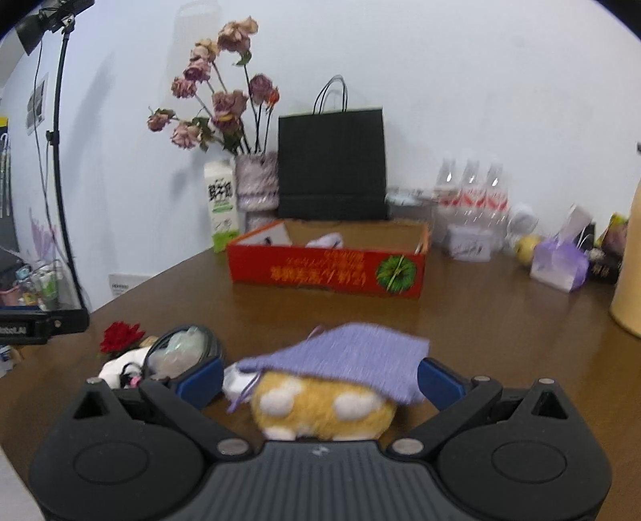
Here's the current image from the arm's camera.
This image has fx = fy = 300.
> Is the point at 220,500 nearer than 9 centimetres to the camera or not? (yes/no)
Yes.
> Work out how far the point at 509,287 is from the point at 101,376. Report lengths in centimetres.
Roughly 61.3 centimetres.
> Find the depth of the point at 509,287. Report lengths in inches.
Roughly 17.7 inches.
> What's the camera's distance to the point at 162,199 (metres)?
Roughly 0.926 metres.
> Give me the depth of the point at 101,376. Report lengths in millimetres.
Roughly 249 millimetres.
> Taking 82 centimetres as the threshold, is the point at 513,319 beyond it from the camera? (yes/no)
No.
